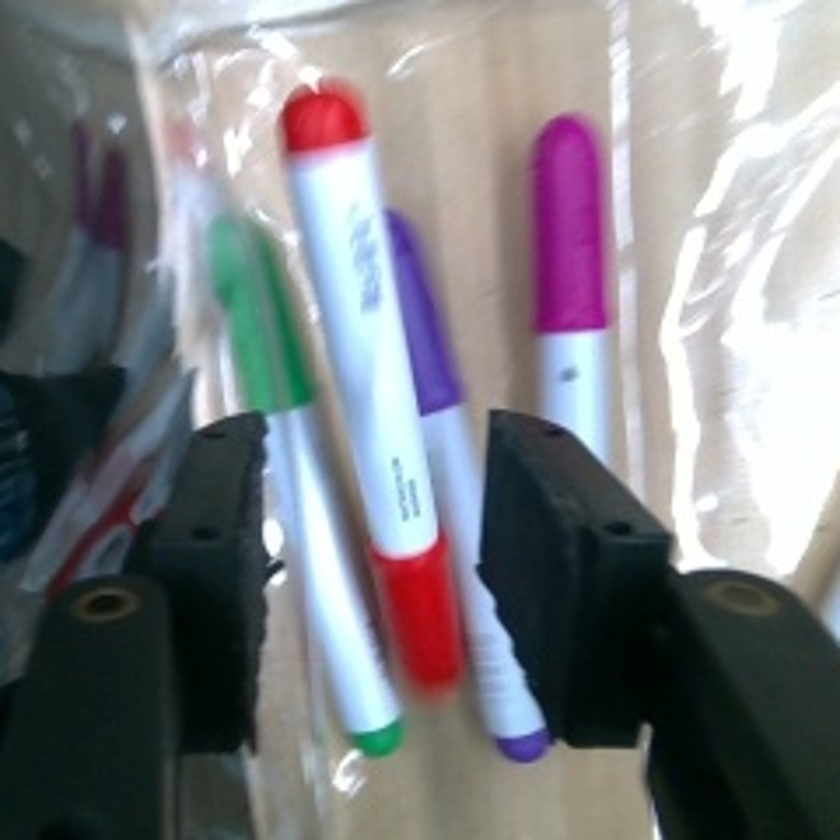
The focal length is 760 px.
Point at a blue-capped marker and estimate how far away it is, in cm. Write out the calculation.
Location: (509, 708)
Opposite edges: (388, 219), (524, 762)
Size in pixels = √((524 − 388)² + (762 − 219)²) = 560 px
True size ≈ 13.2 cm
Depth = focal length × true size / size in pixels = 760 × 13.2 / 560 = 17.9 cm
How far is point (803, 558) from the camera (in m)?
0.182
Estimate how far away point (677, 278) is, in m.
0.177
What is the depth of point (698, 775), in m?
0.063
